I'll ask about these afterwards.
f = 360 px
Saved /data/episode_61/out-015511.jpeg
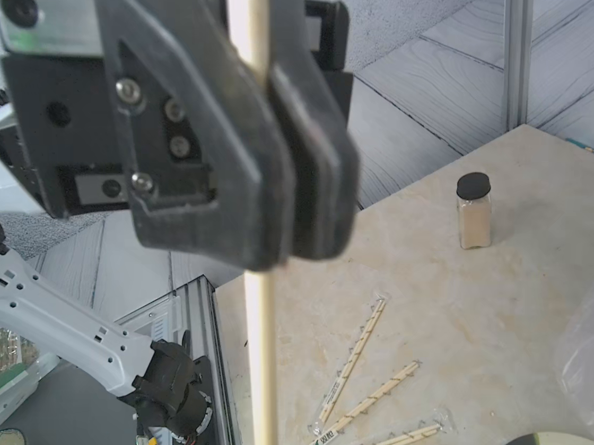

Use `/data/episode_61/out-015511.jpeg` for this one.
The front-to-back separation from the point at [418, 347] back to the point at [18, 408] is 15.8cm.
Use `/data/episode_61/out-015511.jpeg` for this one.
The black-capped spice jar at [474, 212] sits 51.7cm from the camera.
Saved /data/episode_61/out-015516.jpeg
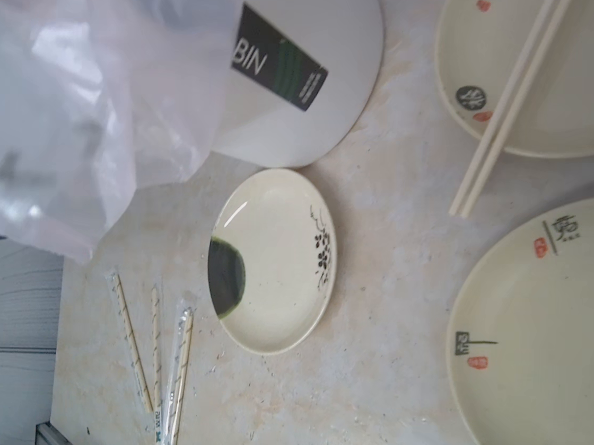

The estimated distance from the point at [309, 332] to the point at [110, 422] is 38.6cm.
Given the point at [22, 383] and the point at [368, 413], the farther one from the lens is the point at [22, 383].
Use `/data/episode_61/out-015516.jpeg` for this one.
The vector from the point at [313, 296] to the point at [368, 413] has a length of 8.9cm.
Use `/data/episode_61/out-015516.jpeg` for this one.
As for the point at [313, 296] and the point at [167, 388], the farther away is the point at [167, 388].
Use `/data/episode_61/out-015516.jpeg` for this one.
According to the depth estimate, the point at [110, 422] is 46.9cm from the camera.
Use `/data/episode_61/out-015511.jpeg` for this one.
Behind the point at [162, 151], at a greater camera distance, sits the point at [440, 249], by 48.3cm.
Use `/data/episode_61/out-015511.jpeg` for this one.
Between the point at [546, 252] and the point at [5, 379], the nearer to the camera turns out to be the point at [546, 252].
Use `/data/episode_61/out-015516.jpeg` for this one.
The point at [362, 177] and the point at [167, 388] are 31.7cm apart.
